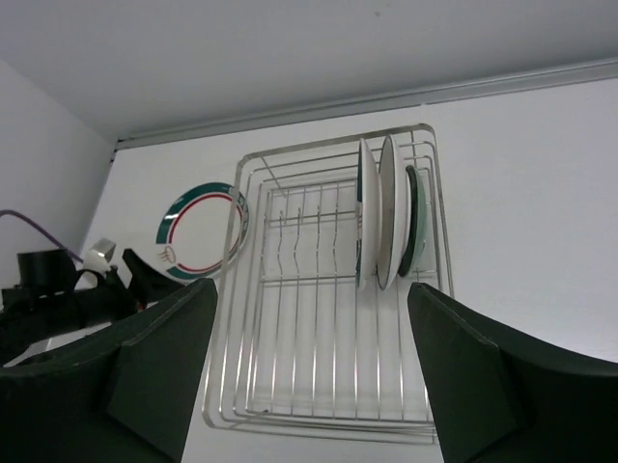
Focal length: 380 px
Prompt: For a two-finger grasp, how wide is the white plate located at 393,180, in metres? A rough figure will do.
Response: 0.03 metres

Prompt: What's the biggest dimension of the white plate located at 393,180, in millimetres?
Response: 161 millimetres

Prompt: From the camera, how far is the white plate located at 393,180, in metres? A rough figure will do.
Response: 0.42 metres

